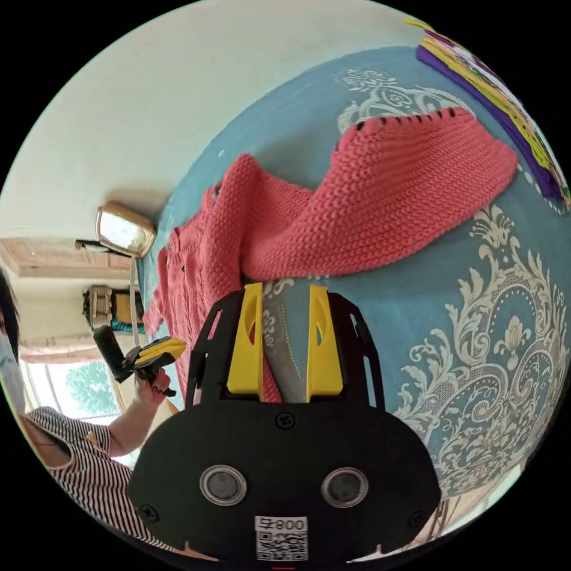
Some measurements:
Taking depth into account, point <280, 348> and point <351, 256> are 0.159m apart.
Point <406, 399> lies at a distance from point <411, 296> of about 0.119m.
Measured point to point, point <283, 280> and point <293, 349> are 0.096m apart.
